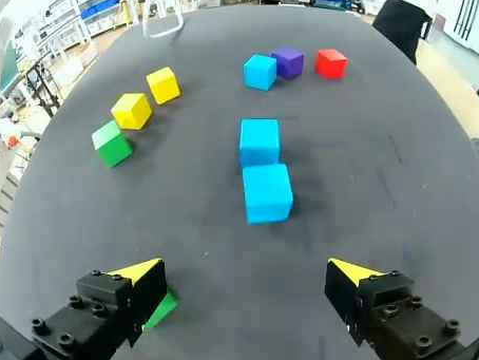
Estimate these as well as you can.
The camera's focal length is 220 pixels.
To make the purple cube at column 290, row 59's bounding box enclose the green cube at column 112, row 145 as well, do you extend it on the right or left side?

Left.

If each half of the frame held a separate inventory, which half's inventory, right or left, would contain the green cube at column 112, row 145?

Left.

Going from the bottom of the image toward the top, which do you get to later: the yellow cube at column 164, row 83 or the blue cube at column 269, row 197?

The yellow cube.

Would cropping away the left half of this picture keep the yellow cube at column 164, row 83 in view?

No.

If a cloth is pulled across the picture starting from the left edge, which gets covered first: the purple cube at column 290, row 59 or the yellow cube at column 164, row 83?

The yellow cube.

